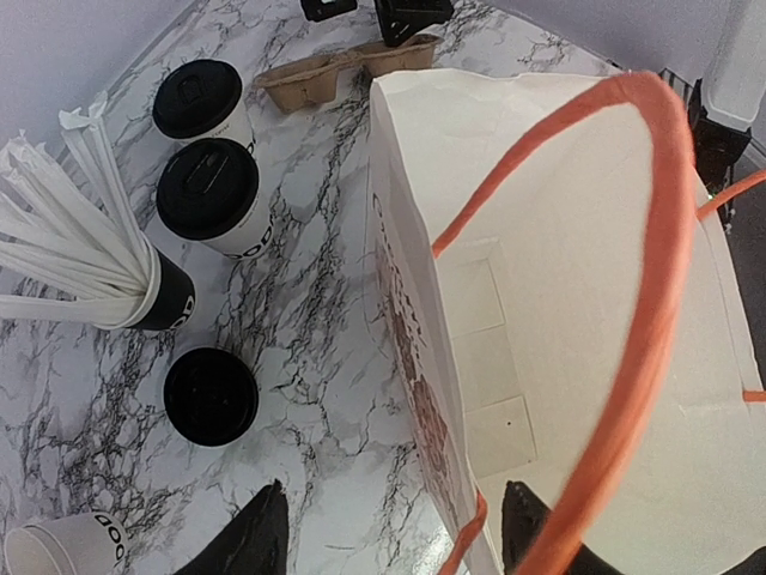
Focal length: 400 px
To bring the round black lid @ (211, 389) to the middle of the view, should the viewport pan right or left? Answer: left
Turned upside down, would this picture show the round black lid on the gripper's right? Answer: yes
